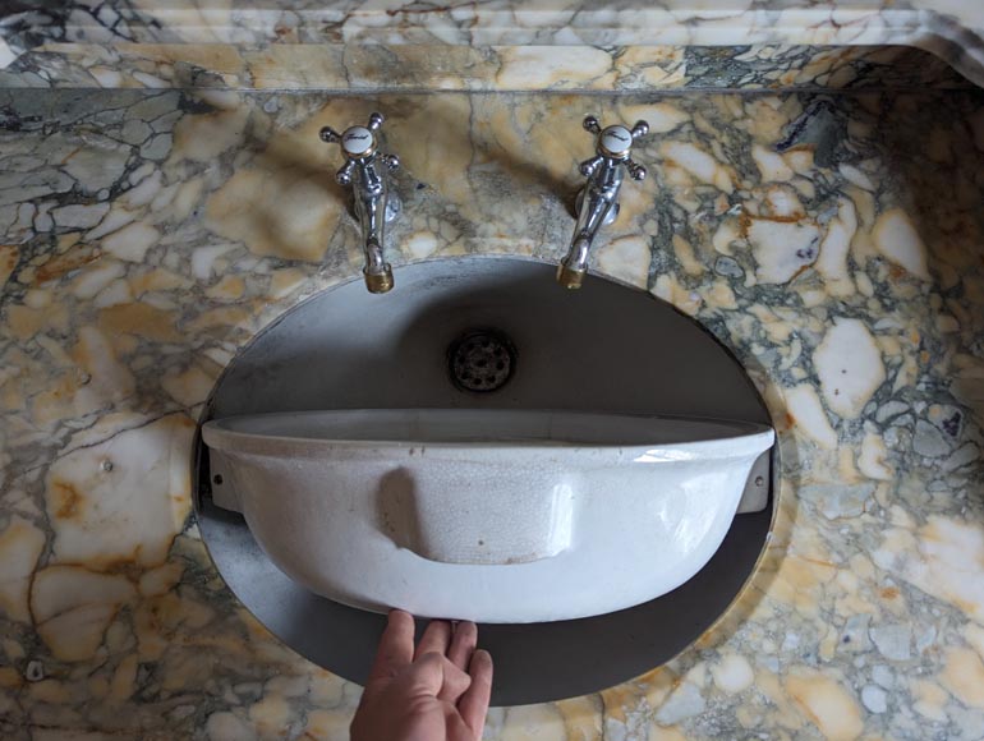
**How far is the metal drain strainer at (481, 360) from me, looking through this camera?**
about 103.0 centimetres

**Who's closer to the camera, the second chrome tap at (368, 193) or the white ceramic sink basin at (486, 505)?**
the white ceramic sink basin

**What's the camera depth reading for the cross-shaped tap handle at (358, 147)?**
about 75.9 centimetres

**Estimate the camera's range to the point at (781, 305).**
about 84.5 centimetres

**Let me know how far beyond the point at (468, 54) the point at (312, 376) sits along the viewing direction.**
about 13.7 centimetres

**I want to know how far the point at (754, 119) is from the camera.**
about 87.3 centimetres

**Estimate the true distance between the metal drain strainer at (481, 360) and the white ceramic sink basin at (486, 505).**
about 37.3 centimetres

